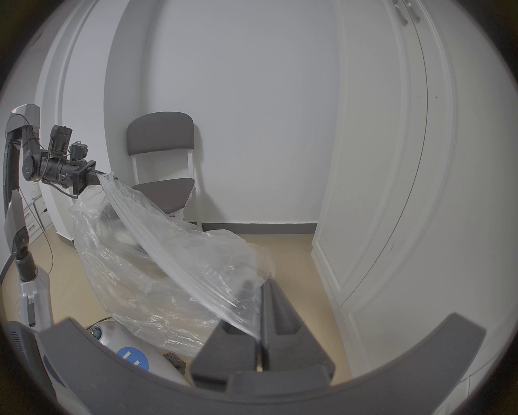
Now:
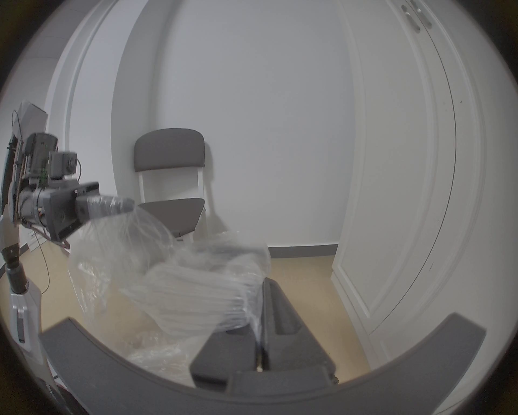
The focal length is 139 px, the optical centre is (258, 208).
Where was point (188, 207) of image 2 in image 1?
[179, 187]
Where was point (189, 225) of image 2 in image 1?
[180, 203]
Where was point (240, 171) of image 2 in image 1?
[228, 152]
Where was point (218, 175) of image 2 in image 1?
[207, 156]
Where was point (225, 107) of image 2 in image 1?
[214, 91]
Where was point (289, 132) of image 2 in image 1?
[276, 116]
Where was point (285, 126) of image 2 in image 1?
[272, 110]
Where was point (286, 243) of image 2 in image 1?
[271, 221]
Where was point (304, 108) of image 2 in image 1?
[291, 93]
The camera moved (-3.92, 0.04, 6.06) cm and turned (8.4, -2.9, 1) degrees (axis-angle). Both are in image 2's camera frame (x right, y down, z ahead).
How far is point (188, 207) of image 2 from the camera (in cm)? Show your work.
In image 1: (179, 187)
Lens distortion: too large to triangulate
Depth by eye ≈ 53.5 cm
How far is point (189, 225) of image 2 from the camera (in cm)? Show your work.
In image 1: (180, 203)
Lens distortion: too large to triangulate
Depth by eye ≈ 38.1 cm
